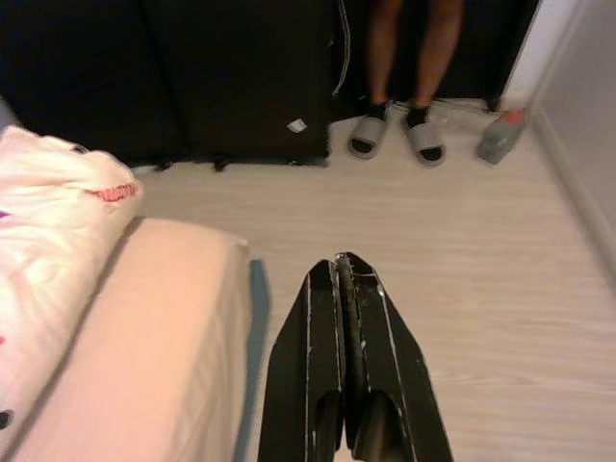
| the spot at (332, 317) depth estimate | 8.1cm |
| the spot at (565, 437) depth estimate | 79.3cm |
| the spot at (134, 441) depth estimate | 43.8cm |
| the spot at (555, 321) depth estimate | 93.3cm |
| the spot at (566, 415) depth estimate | 81.5cm |
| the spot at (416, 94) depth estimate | 130.4cm |
